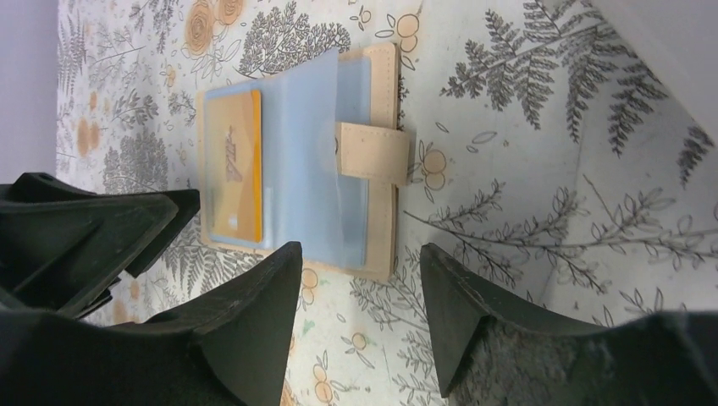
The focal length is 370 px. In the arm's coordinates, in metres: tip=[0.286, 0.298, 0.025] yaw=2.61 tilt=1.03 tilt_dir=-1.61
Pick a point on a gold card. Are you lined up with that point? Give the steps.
Gold card: pixel (233, 137)
Going straight down, the gripper lands at: (387, 247)
Gap right in the picture: about -0.107 m
Gap up in the picture: about 0.060 m
Picture right, in the arm's axes = (cos(yaw), sin(yaw)) = (cos(2.61), sin(2.61)) = (-0.862, 0.507)
Picture up, in the arm's axes = (-sin(yaw), cos(yaw)) = (-0.507, -0.862)
Move = gap right * picture right + gap up * picture up = -0.107 * (-0.862, 0.507) + 0.060 * (-0.507, -0.862) = (0.062, -0.106) m
Goal = tip + move = (0.286, 0.298) + (0.062, -0.106) = (0.348, 0.192) m
Distance to move = sqrt(0.062^2 + (-0.106)^2) = 0.123 m
Lined up (within 0.02 m)? 0.123 >= 0.02, so no
